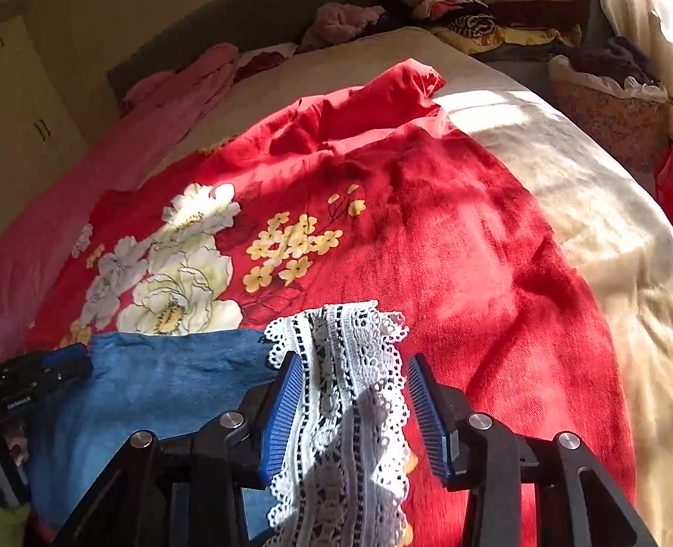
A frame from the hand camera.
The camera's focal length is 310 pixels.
Relative to the camera, pixel (492, 386) sits at a depth of 5.2 inches.
Looking through the camera, pixel (555, 388) is about 4.8 inches away.
The picture puts pixel (401, 136) at a depth of 12.6 inches.
Judging by eye, pixel (276, 203) is 13.1 inches from the camera.
Seen from the camera, pixel (316, 49) lies at a depth of 50.5 inches.
Pixel (497, 94) lies at roughly 15.3 inches from the camera.
